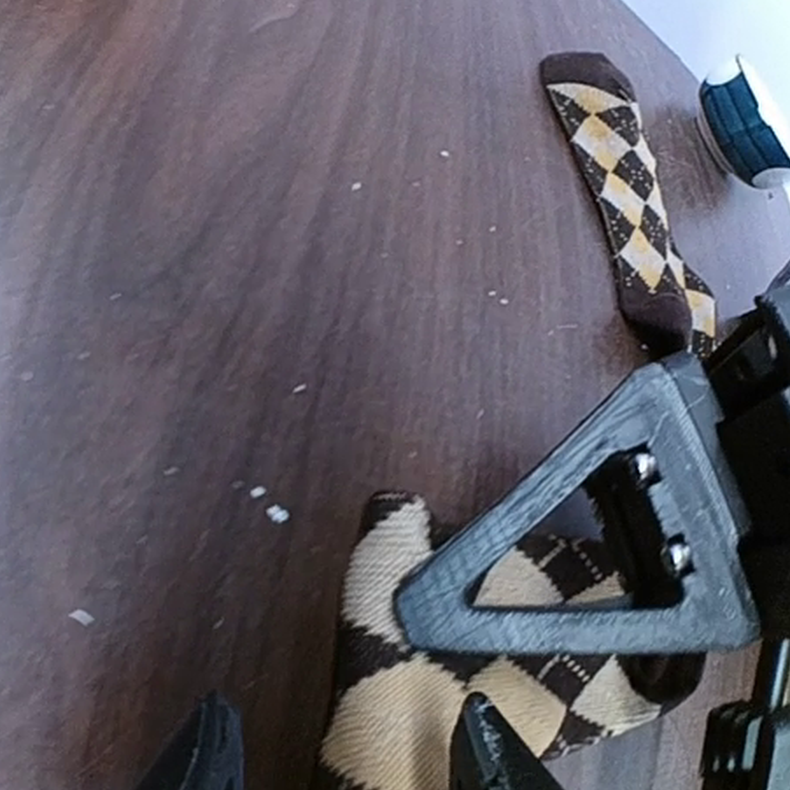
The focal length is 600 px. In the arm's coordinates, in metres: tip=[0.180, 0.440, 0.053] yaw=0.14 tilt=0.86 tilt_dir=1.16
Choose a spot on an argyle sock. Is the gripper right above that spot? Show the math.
Argyle sock: pixel (668, 303)
Spot straight below the gripper: (254, 686)
Gap right in the picture ≈ 0.180 m
Gap up in the picture ≈ 0.133 m
Picture right, in the arm's axes = (cos(yaw), sin(yaw)) = (cos(0.14), sin(0.14)) = (0.990, 0.140)
Picture up, in the arm's axes = (-sin(yaw), cos(yaw)) = (-0.140, 0.990)
Move = gap right × picture right + gap up × picture up = 0.180 × (0.990, 0.140) + 0.133 × (-0.140, 0.990) = (0.160, 0.157) m
New position = tip + move = (0.180, 0.440) + (0.160, 0.157) = (0.340, 0.597) m
Length of the move = √(0.160² + 0.157²) = 0.224 m
Lined up (within 0.02 m)? 0.224 ≥ 0.02, so no
